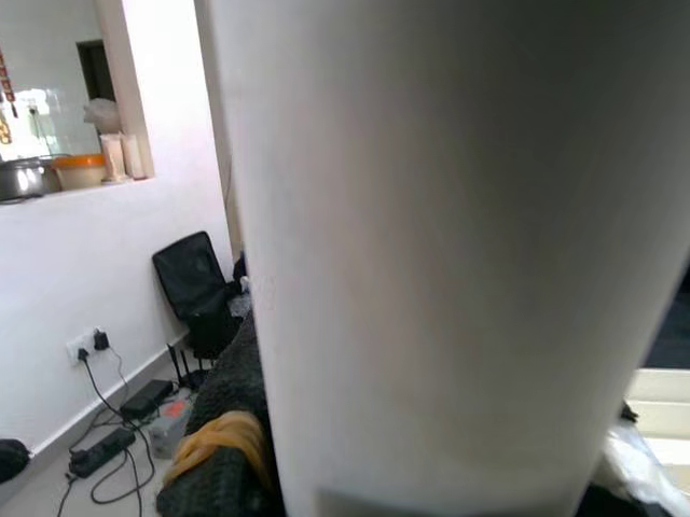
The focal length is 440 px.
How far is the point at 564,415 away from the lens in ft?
0.201

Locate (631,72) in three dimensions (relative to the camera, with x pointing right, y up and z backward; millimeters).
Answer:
(30, 19, -46)

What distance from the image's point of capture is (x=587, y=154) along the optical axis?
0.160 ft

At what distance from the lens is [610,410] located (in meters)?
0.064

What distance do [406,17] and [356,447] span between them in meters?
0.057

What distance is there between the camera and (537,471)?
0.208 feet

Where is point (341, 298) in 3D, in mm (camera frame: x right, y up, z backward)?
(0, -6, -58)

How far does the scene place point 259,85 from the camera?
0.172 ft

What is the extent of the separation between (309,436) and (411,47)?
56 mm

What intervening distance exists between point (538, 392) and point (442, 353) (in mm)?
14

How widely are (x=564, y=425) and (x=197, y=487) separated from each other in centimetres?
5.4

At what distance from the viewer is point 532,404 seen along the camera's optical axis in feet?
0.197

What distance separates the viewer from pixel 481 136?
0.049 meters

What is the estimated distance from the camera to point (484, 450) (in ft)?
0.202

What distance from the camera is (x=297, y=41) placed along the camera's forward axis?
48 millimetres

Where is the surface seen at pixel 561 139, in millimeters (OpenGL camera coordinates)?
(24, 13, -49)

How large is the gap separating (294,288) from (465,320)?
0.023 metres

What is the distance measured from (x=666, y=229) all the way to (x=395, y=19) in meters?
0.040
